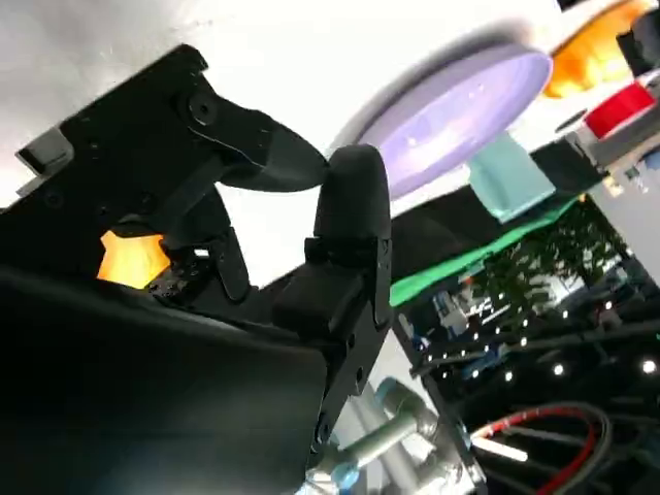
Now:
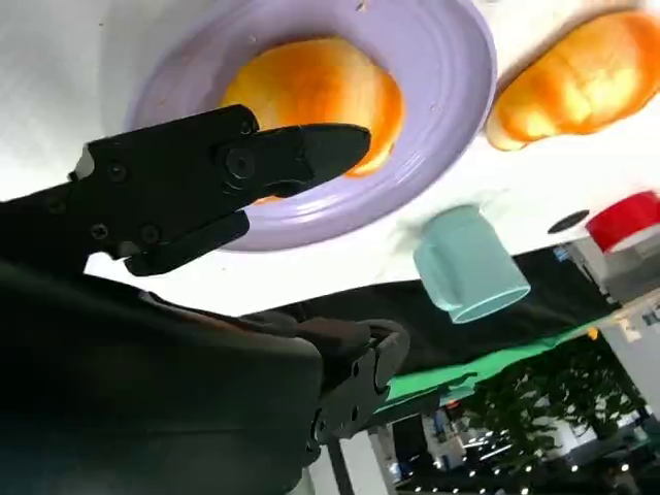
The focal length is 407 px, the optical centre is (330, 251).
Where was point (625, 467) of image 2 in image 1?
[609, 305]
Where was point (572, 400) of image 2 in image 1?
[562, 257]
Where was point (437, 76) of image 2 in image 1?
[509, 76]
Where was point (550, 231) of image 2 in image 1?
[556, 130]
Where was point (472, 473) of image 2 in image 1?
[476, 336]
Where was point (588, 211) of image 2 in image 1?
[586, 110]
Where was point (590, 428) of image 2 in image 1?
[578, 278]
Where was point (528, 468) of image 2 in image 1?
[525, 322]
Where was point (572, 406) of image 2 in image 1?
[562, 262]
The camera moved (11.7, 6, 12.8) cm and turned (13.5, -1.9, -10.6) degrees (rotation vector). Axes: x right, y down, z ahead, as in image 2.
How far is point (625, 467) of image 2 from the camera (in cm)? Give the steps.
In image 1: (609, 305)
Lens distortion: small
Corrected for the turn = (609, 305) rotated by (-13.5, 1.9, 10.6) degrees = (627, 469)
Parallax in x = 627 - 625 = 2 px, too small to triangulate
Depth ≈ 381.0 cm
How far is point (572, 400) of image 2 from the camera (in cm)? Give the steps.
In image 1: (562, 257)
Lens distortion: small
Corrected for the turn = (562, 257) rotated by (-13.5, 1.9, 10.6) degrees = (577, 403)
Parallax in x = 577 - 572 = 5 px, too small to triangulate
Depth ≈ 390.8 cm
